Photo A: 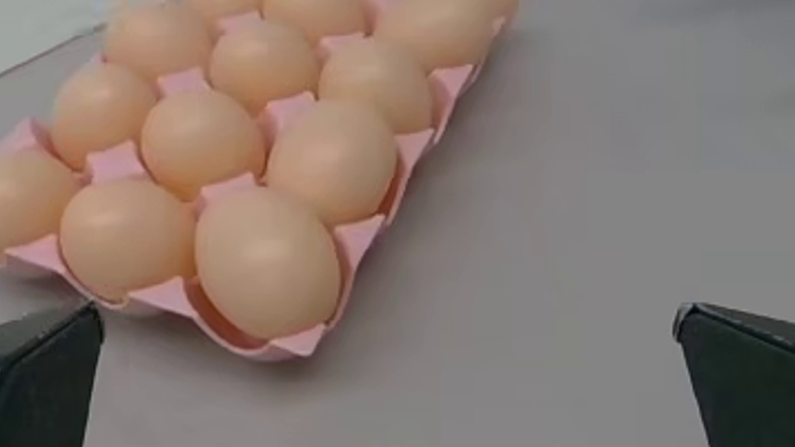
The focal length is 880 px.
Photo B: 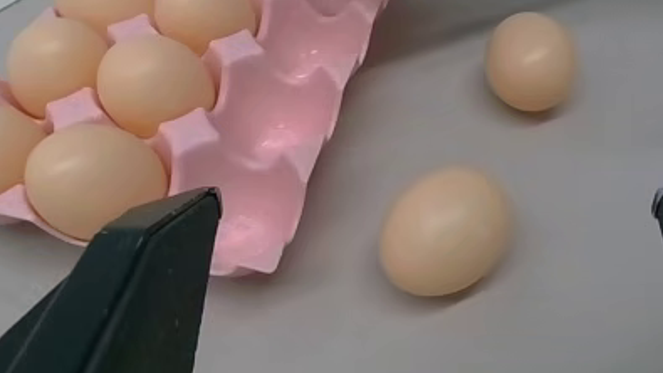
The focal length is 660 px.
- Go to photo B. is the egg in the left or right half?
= right
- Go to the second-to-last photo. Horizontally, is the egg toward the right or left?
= left
